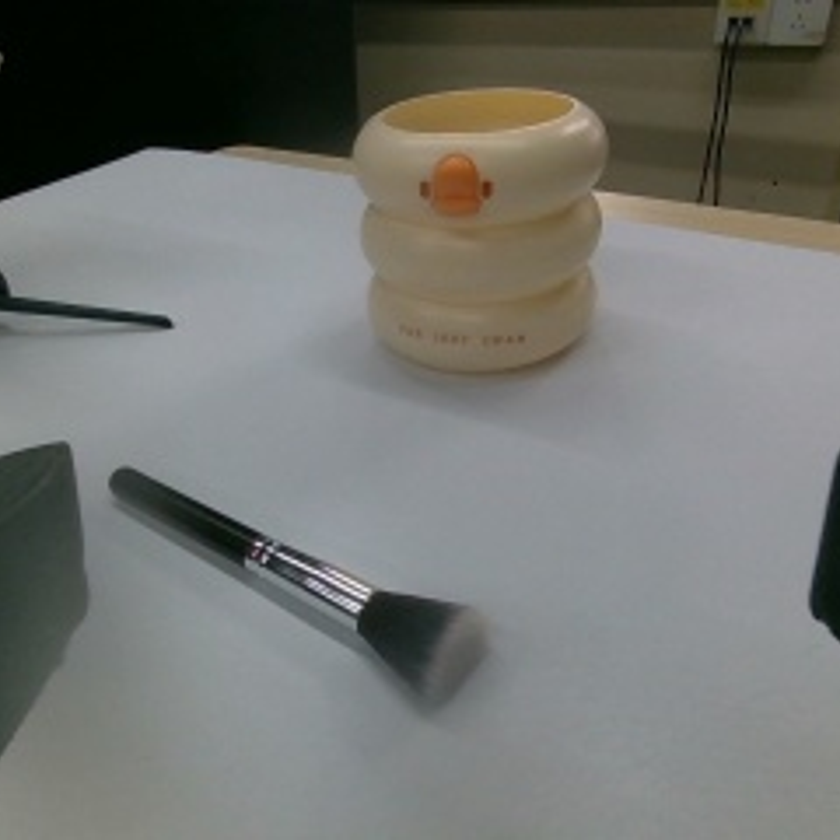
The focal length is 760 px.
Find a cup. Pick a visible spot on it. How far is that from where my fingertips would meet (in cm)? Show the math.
Where the fingertips would meet: at (437, 462), depth ≈ 11.2 cm
Cup: at (477, 162), depth ≈ 26.8 cm
Ahead = object depth - fingertip depth = 26.8 - 11.2 = 15.6 cm
Right of the fingertips ≈ 2.7 cm
Down from the fingertips ≈ -9.6 cm
Distance = √(ahead² + right² + down²) = √(15.6² + 2.7² + (-9.6)²) = 18.5 cm
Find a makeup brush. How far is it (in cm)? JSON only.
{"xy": [421, 635], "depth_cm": 19.2}
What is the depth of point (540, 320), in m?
0.31
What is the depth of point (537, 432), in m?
0.29
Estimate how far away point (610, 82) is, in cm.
143.9
